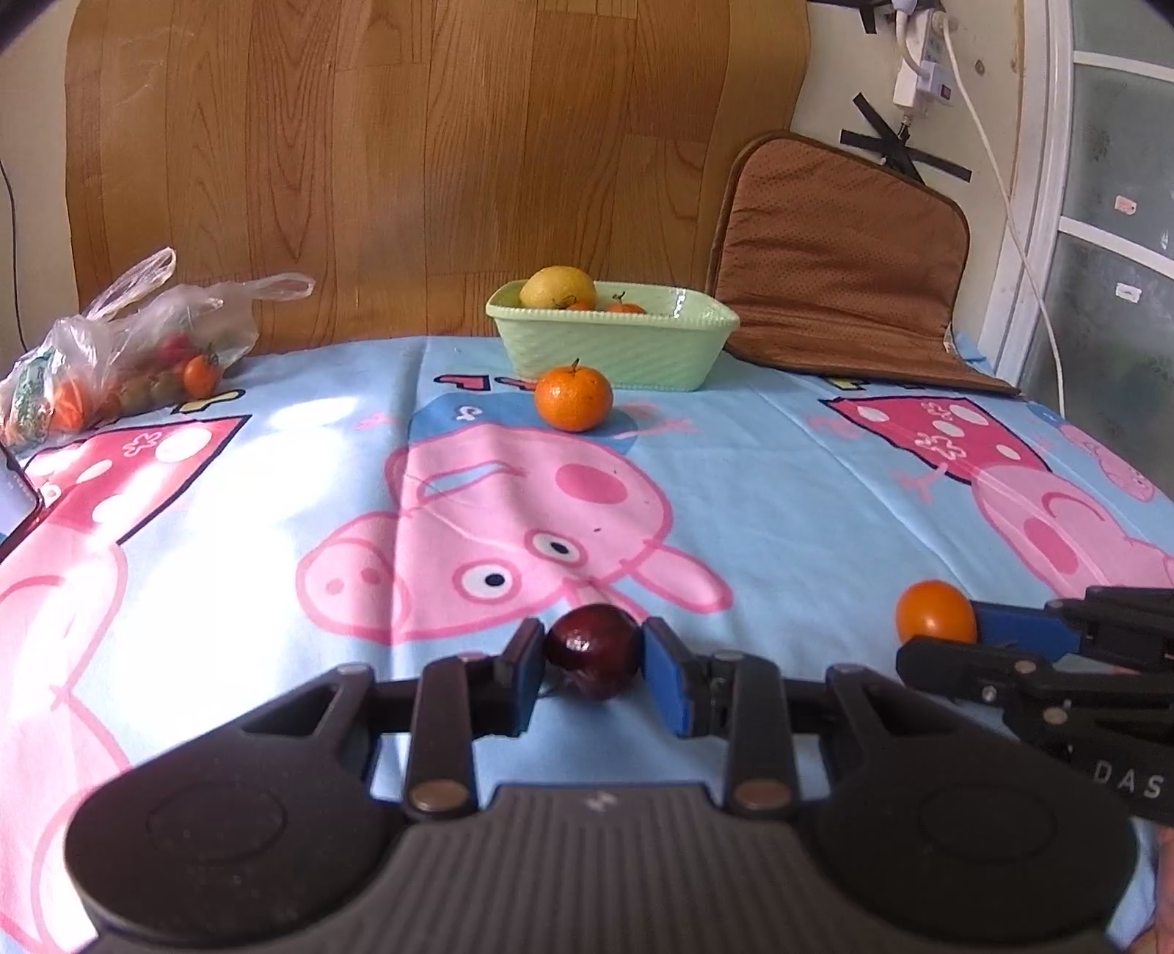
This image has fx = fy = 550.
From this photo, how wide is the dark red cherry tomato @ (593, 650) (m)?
0.024 m

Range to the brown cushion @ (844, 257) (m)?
Around 0.527 m.

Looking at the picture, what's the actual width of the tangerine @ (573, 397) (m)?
Looks like 0.041 m.

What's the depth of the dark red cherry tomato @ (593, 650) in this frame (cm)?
Its depth is about 13.7 cm.

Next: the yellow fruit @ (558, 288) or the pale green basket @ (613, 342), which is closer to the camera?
The pale green basket, by the look of it.

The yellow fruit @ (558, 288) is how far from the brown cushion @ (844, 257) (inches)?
The distance is about 13.6 in.

